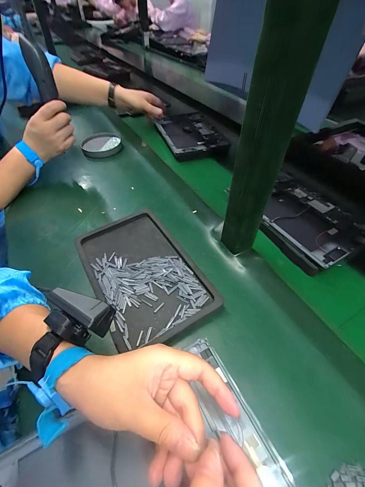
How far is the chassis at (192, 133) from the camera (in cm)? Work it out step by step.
Edge pixels: (155, 121), (228, 150)
Physical size ≈ 24.7 cm
Size in the image = √((228 - 155)² + (150 - 121)²) = 79 px
Focal length ≈ 230 px
Distance = focal length · physical size / size in the image = 230 · 24.7 / 79 = 71.9 cm
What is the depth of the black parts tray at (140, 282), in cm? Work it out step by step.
Edge pixels: (124, 217), (172, 339)
Physical size ≈ 21.5 cm
Size in the image = √((172 - 124)² + (339 - 217)²) = 131 px
Distance = focal length · physical size / size in the image = 230 · 21.5 / 131 = 37.7 cm
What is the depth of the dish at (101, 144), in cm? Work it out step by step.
Edge pixels: (81, 148), (122, 142)
Physical size ≈ 12.0 cm
Size in the image = √((122 - 81)² + (148 - 142)²) = 41 px
Distance = focal length · physical size / size in the image = 230 · 12.0 / 41 = 67.3 cm
